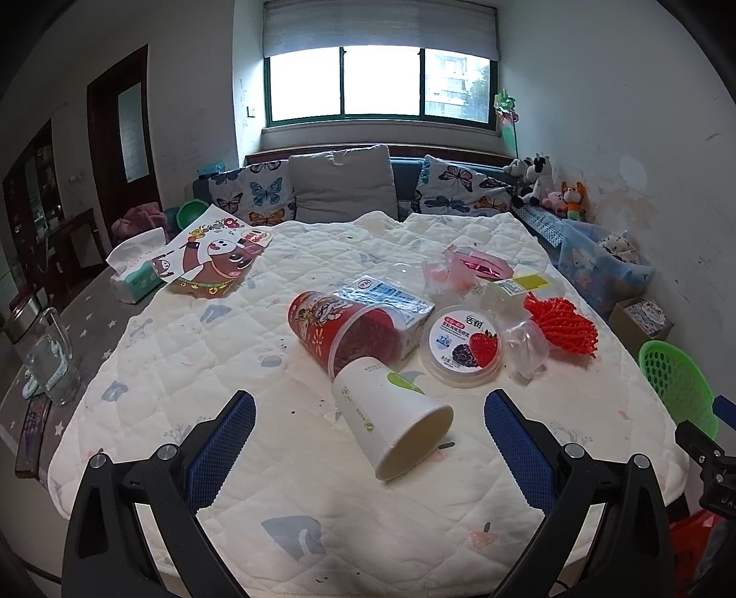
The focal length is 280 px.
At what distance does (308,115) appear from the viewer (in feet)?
6.685

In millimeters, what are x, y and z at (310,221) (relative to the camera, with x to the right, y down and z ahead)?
(-336, -544, 1591)

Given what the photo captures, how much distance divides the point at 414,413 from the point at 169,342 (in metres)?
0.348

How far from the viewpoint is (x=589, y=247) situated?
2.816ft

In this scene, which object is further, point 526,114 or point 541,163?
point 526,114

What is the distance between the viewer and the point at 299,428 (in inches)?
9.40

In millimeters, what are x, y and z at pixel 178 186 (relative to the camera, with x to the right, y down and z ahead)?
(-1445, -971, 1659)

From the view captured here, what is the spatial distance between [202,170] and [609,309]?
2442mm

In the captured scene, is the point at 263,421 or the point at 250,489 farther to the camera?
the point at 263,421

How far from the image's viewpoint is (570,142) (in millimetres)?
1109

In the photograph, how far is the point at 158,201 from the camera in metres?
1.709

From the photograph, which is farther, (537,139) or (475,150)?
(475,150)

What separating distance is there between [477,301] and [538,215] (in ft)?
4.528

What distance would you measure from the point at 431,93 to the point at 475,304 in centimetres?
249.6

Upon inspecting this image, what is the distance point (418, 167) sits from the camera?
60.88 inches

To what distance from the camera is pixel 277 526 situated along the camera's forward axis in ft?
0.532

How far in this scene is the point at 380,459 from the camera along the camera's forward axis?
17.0 centimetres

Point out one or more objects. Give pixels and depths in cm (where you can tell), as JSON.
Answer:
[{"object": "red plastic cup", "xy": [345, 336], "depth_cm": 24.0}, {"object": "cartoon picture sheet", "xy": [216, 258], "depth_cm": 48.6}, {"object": "tissue pack", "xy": [138, 272], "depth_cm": 41.2}, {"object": "round berry-label tub", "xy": [465, 350], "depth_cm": 27.8}, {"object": "clear-wrapped box", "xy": [391, 299]}, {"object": "glass jar", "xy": [46, 354]}]
